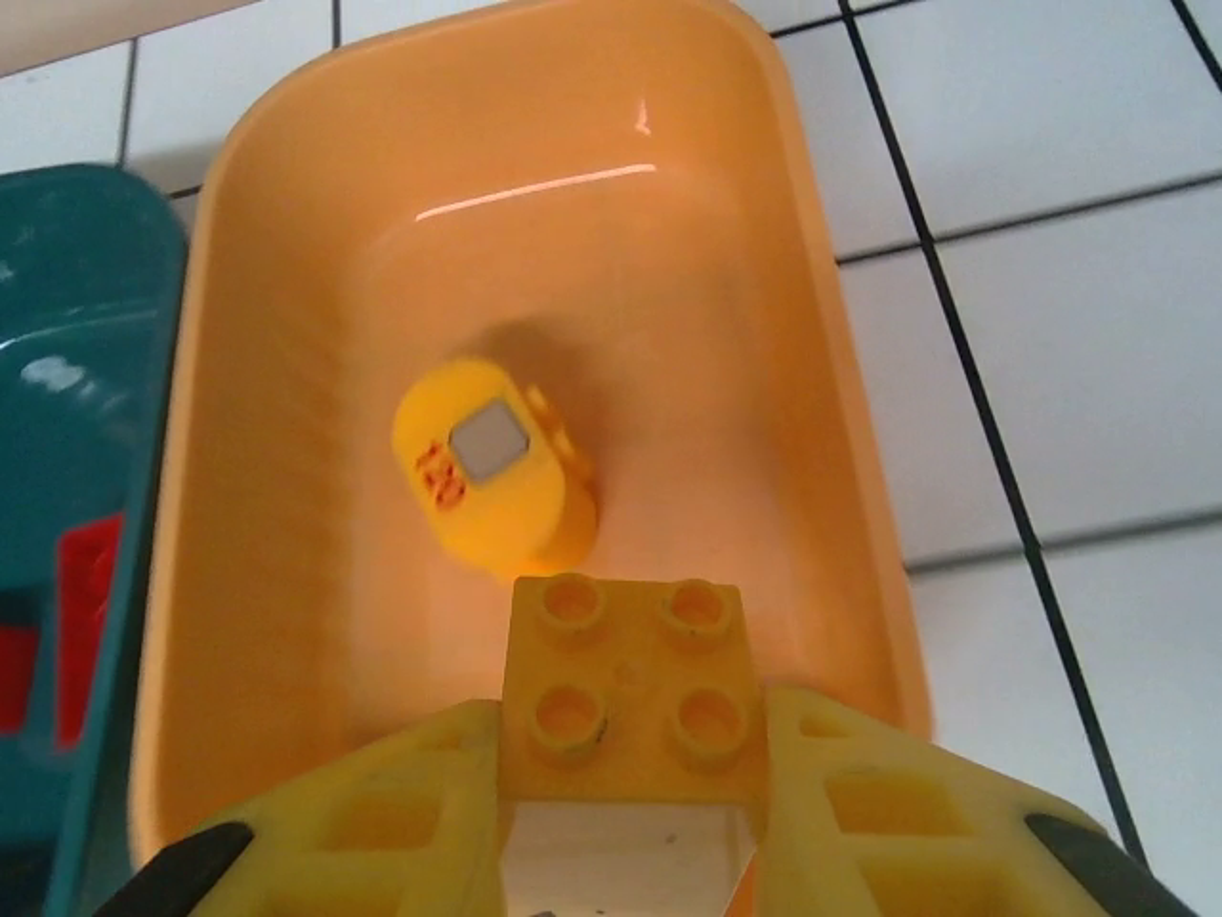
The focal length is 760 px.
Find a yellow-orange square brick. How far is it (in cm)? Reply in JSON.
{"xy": [632, 669], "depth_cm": 8.9}
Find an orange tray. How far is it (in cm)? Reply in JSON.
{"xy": [841, 381], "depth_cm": 15.7}
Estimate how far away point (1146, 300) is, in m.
0.217
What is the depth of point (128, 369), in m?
0.275
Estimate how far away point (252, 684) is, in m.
0.191
